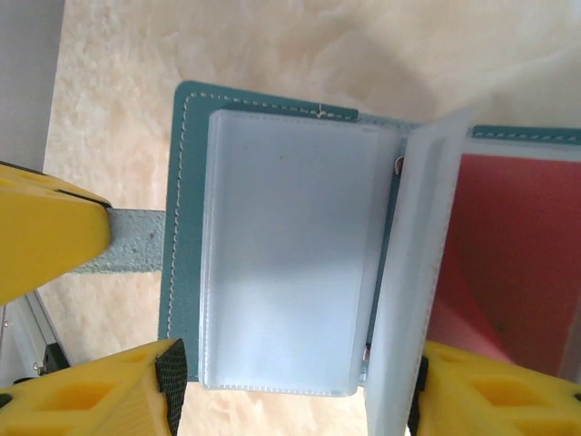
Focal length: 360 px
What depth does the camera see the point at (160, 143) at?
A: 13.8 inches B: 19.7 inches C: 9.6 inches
C
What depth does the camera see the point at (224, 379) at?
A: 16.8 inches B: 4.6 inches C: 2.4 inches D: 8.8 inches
B
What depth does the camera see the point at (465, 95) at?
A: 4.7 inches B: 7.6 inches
A
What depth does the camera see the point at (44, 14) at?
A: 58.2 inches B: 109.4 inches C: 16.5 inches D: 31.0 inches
C
